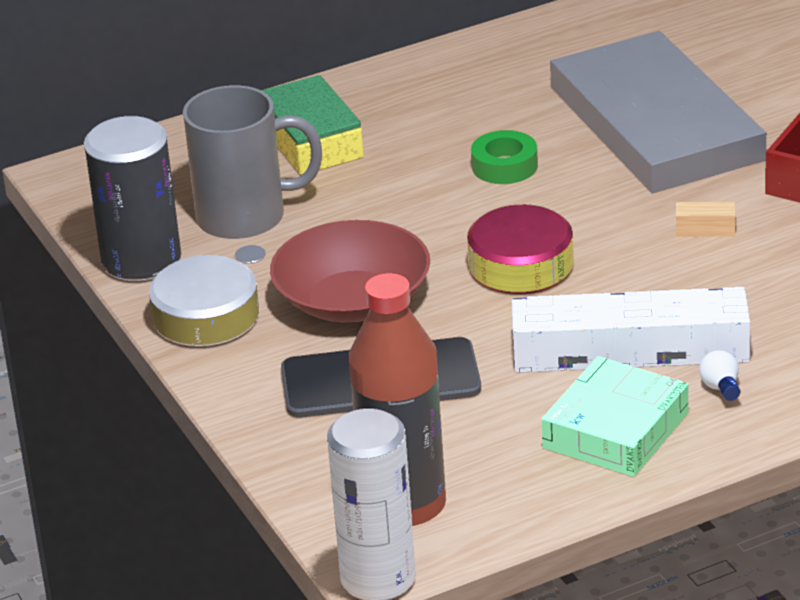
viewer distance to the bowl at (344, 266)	8 ft
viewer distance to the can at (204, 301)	8 ft
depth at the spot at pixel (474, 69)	9 ft
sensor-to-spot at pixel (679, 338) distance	7 ft
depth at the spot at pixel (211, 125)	8 ft
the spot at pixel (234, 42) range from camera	9 ft
